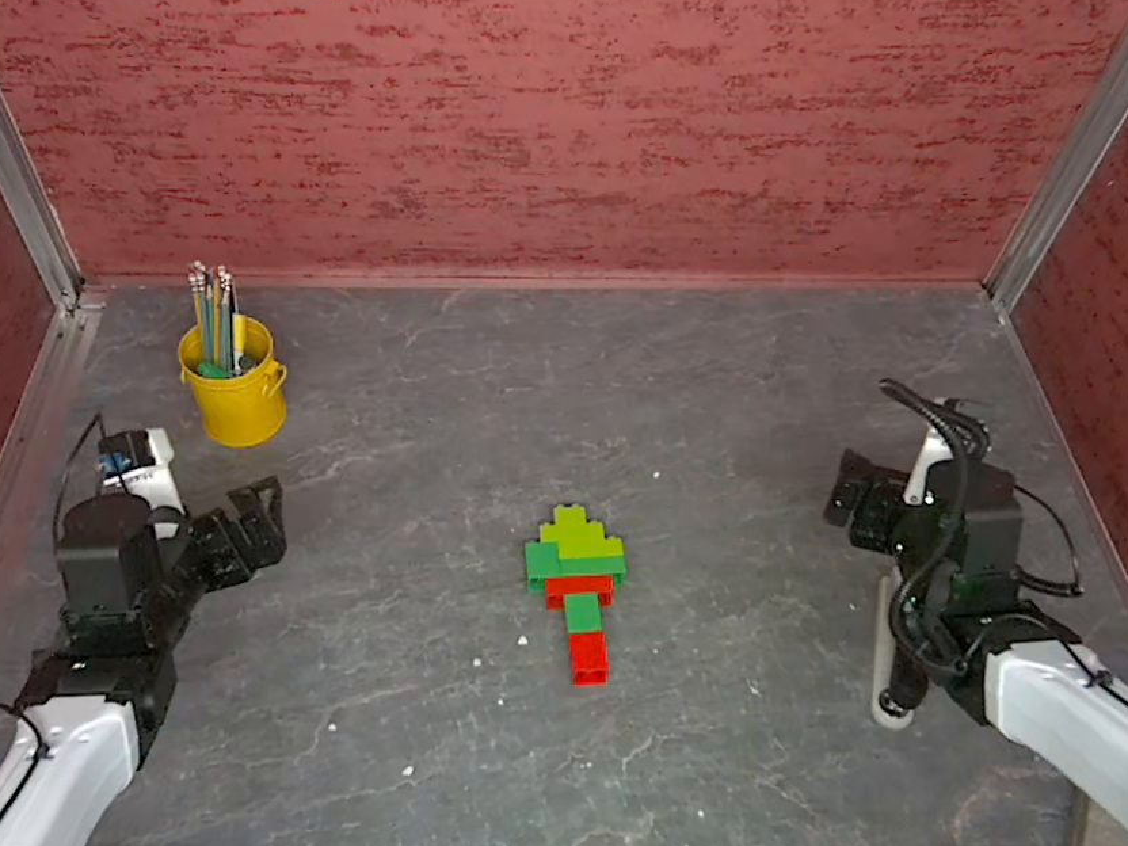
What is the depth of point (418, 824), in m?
0.833
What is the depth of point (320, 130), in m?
1.077
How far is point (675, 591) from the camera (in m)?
0.971
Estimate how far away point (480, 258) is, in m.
1.238
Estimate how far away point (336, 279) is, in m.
1.262
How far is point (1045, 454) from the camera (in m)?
1.086
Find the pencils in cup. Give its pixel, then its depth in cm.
(216, 319), 100.3 cm
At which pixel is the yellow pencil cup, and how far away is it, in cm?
(243, 393), 101.4 cm
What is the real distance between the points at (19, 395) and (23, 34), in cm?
42.3
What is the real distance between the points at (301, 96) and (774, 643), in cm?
73.9
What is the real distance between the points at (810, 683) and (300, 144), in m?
0.769
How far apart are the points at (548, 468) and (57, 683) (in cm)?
56.8
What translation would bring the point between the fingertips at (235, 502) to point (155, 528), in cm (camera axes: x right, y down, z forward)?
-0.8, -0.5, -18.3
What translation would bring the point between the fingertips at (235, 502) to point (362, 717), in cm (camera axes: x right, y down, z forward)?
11.1, 19.8, 1.9
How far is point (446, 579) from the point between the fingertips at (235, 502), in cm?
23.1
